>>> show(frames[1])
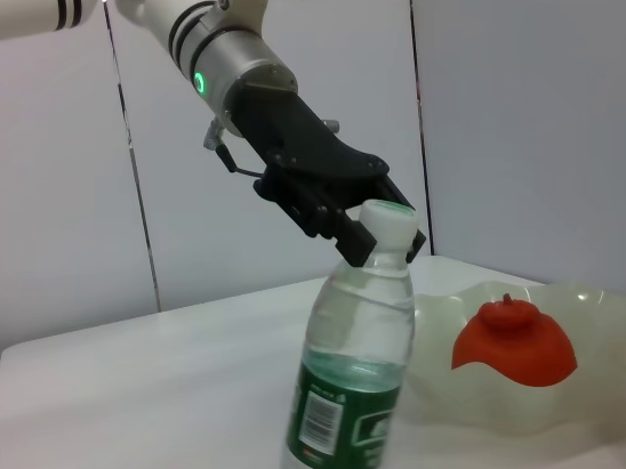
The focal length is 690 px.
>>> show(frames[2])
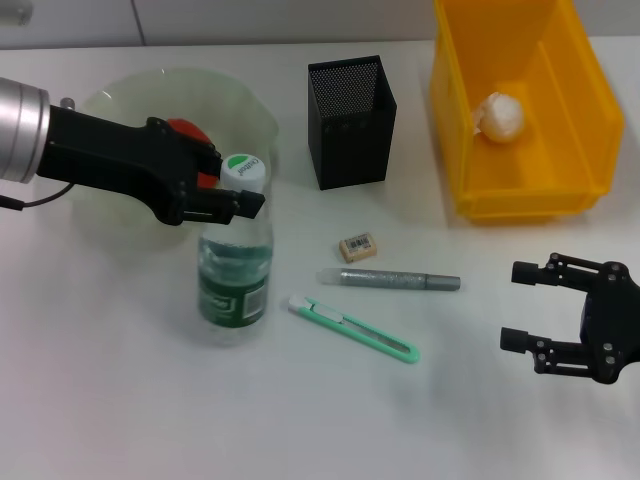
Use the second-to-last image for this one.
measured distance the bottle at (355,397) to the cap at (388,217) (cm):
10.0
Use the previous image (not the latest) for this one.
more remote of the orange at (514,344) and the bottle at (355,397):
orange
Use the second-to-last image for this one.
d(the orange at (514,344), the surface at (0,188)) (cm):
63.6
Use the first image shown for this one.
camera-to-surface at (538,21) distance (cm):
74.8
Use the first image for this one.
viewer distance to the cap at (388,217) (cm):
37.6
